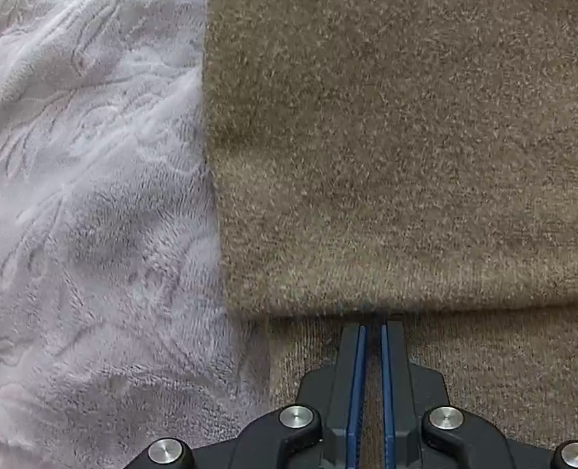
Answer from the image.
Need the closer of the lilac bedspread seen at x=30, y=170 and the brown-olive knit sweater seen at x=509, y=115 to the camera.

brown-olive knit sweater

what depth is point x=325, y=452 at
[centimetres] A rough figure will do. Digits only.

7

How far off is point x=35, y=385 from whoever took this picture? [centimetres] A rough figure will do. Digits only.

14

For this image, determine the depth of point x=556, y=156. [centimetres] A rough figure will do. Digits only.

12

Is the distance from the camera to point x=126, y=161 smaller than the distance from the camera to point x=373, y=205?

no

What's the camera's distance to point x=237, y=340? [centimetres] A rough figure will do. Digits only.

13

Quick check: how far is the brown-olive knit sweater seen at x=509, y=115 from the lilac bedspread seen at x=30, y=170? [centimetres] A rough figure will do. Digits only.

20

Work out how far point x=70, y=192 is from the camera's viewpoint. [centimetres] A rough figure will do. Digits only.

15

